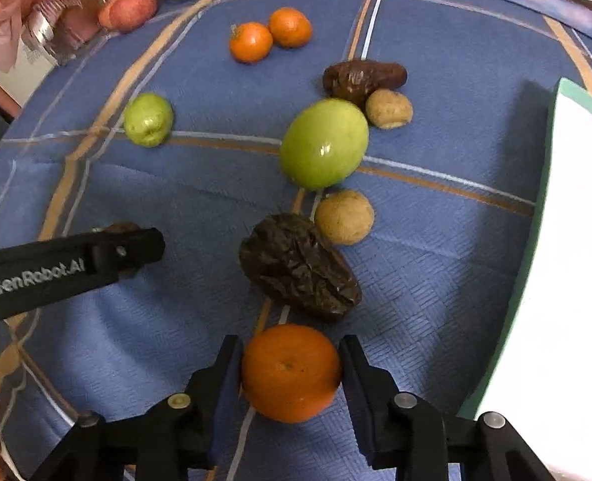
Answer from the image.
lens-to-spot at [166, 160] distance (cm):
19.6
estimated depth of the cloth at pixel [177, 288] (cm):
15.9
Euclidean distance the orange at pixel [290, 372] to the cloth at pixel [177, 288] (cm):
8.8
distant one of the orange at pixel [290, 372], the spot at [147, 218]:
spot at [147, 218]
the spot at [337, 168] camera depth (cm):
13.8
